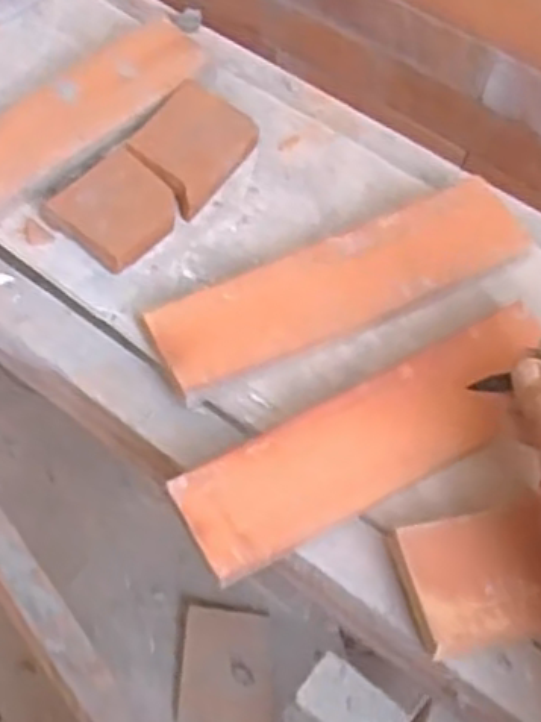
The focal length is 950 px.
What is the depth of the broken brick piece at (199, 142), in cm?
60.6
